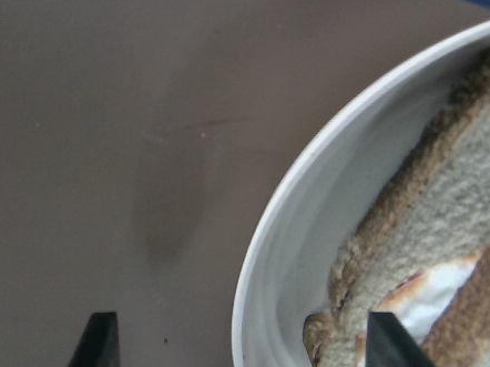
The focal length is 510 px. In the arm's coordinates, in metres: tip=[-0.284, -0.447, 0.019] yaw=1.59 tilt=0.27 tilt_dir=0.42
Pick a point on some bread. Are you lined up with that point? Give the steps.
Bread: at (480, 156)
Where the gripper would land: (233, 314)
Gap right in the picture ≈ 0.075 m
Gap up in the picture ≈ 0.052 m
Picture right, in the arm's axes = (cos(yaw), sin(yaw)) = (cos(1.59), sin(1.59)) = (-0.019, 1.000)
Picture up, in the arm's axes = (-sin(yaw), cos(yaw)) = (-1.000, -0.019)
Move = gap right × picture right + gap up × picture up = 0.075 × (-0.019, 1.000) + 0.052 × (-1.000, -0.019) = (-0.053, 0.074) m
Goal = tip + move = (-0.284, -0.447) + (-0.053, 0.074) = (-0.337, -0.373) m
Distance to move = √((-0.053)² + 0.074²) = 0.091 m
Lined up (within 0.02 m)? 0.091 ≥ 0.02, so no
